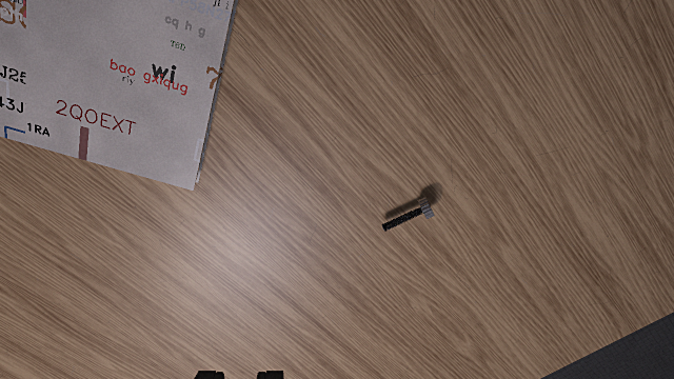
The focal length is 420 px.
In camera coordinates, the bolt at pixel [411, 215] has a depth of 28.6 cm.
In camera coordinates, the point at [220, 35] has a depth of 22.7 cm.
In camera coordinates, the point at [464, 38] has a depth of 24.2 cm.
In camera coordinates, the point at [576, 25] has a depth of 24.0 cm.
